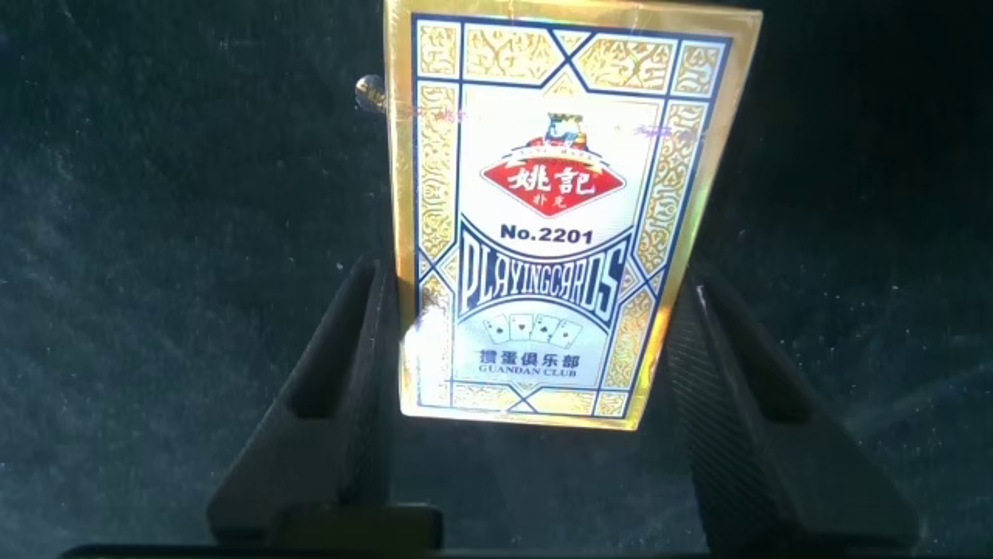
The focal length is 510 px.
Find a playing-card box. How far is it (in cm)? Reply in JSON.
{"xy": [563, 100], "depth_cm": 9.0}
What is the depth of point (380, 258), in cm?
11.2
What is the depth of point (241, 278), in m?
0.12
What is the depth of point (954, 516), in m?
0.15
